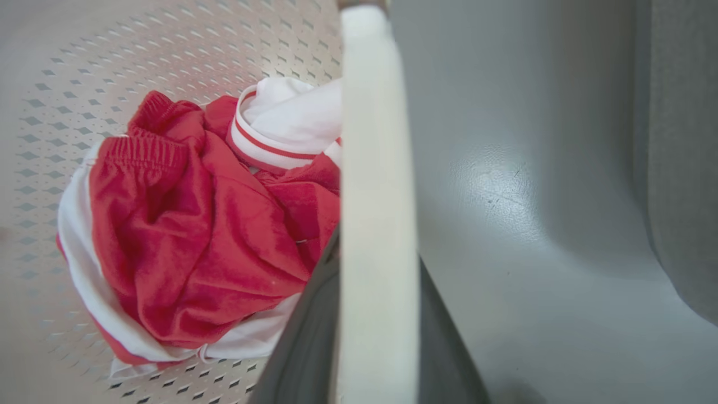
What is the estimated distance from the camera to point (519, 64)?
19.4 cm

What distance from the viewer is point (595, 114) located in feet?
0.582

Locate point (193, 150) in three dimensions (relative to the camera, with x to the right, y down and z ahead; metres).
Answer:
(-0.104, -0.031, 0.170)

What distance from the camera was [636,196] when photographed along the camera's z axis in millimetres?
172

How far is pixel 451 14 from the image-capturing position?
20.6cm

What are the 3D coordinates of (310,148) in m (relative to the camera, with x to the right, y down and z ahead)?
(-0.031, -0.032, 0.171)

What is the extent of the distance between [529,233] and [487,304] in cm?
6.2

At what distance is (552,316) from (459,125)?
0.152m

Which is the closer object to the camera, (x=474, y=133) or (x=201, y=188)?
(x=201, y=188)

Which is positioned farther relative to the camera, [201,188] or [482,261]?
[482,261]

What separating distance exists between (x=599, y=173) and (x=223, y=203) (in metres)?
0.242

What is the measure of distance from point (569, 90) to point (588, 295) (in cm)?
14.0

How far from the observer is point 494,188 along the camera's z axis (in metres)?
0.199

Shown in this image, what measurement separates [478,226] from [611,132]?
10.4 centimetres

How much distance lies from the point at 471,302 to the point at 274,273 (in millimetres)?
149

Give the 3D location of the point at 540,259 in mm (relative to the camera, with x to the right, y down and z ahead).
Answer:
(127, 42, 191)

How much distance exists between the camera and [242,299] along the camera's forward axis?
6.35 inches

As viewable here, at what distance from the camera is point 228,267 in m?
0.158

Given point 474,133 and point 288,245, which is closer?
point 288,245

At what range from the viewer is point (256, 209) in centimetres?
16.2

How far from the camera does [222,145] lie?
0.575ft
